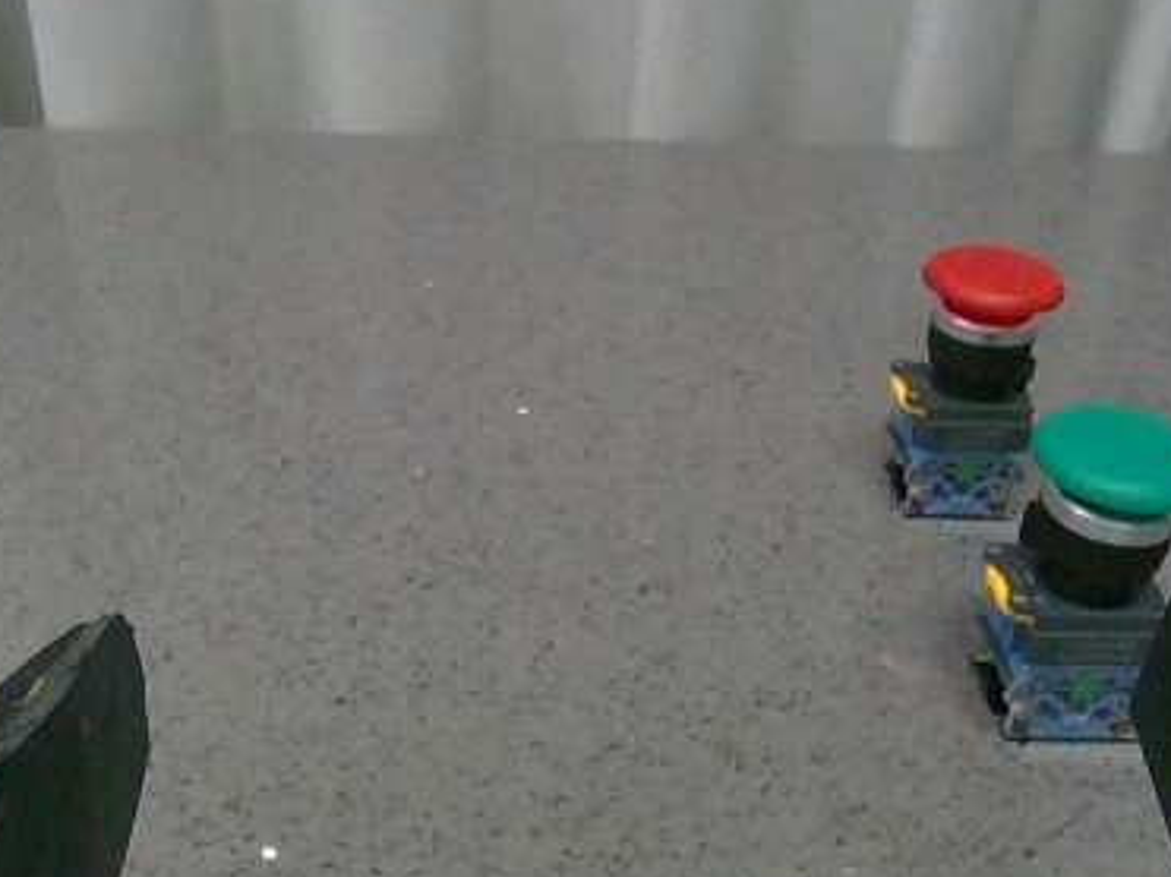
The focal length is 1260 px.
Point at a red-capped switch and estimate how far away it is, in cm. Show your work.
Position in the image: (992, 282)
Edges: (929, 287), (1065, 287)
Span in the image = 1065 - 929 = 136 px
Real span ≈ 3.6 cm
Depth = focal length * real span / span in the image = 1260 * 3.6 / 136 = 33.4 cm
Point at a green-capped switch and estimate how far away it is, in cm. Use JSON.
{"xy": [1122, 459], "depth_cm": 26.8}
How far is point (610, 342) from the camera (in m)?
0.478
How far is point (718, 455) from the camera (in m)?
0.409
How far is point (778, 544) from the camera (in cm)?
36.8
